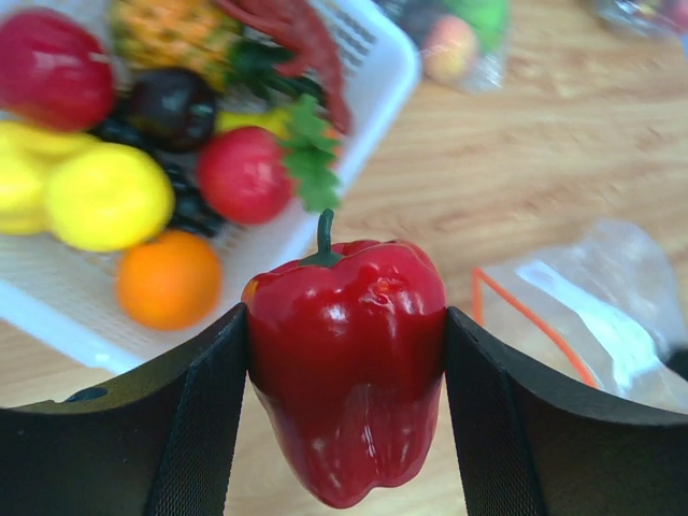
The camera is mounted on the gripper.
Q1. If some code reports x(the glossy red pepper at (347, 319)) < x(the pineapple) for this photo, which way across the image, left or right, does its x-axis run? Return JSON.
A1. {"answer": "left"}

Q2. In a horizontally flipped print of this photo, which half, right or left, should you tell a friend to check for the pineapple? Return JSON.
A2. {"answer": "right"}

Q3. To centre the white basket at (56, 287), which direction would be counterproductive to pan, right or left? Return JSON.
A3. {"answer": "right"}

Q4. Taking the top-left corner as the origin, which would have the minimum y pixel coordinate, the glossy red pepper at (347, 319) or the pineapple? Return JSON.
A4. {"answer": "the pineapple"}

